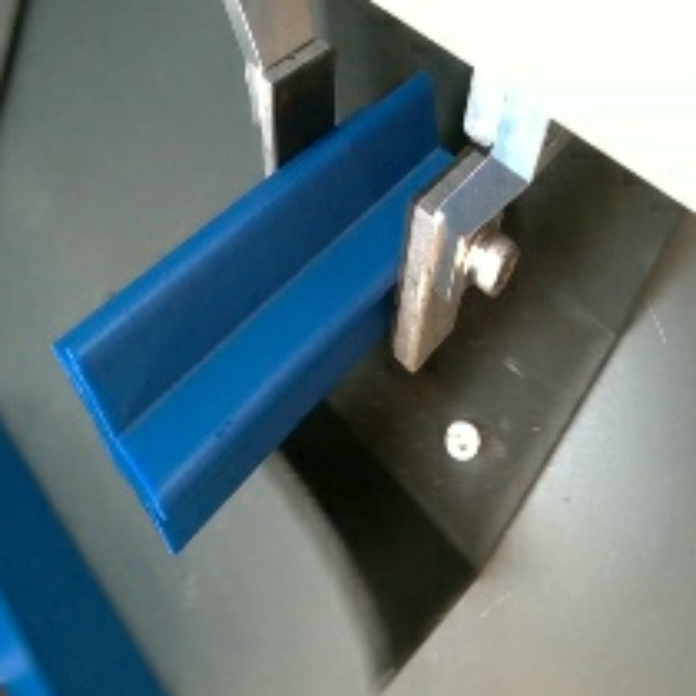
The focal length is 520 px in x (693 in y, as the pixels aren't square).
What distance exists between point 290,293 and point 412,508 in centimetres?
7.6

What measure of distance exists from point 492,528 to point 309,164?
0.105m

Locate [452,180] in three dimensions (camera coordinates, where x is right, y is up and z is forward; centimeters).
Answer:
(2.3, 2.8, 11.6)

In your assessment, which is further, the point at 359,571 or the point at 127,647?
the point at 127,647

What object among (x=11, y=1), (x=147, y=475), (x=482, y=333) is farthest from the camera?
(x=11, y=1)

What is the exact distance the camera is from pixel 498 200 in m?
0.116

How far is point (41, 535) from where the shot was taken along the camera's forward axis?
0.939 ft

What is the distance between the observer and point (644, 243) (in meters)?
0.140

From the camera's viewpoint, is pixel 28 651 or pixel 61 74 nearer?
pixel 28 651

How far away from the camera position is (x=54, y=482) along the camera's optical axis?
30.5 cm

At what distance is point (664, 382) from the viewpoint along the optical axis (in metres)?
0.156

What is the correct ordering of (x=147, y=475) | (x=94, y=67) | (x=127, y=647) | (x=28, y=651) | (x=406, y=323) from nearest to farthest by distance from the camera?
(x=147, y=475) → (x=406, y=323) → (x=28, y=651) → (x=127, y=647) → (x=94, y=67)

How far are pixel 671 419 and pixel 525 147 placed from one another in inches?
3.42

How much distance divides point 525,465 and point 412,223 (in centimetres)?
8.1

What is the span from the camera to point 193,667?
9.69 inches

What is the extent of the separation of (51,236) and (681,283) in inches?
12.74

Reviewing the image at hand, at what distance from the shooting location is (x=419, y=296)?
12.5cm

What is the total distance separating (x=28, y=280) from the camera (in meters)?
0.325

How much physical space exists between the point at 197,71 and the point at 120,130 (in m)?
0.060

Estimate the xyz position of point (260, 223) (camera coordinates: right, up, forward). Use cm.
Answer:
(-2.2, 2.4, 13.3)

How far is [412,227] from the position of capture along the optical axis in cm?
11.9

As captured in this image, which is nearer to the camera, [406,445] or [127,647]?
[406,445]

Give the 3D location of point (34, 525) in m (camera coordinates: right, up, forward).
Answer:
(-0.183, -0.078, 0.289)
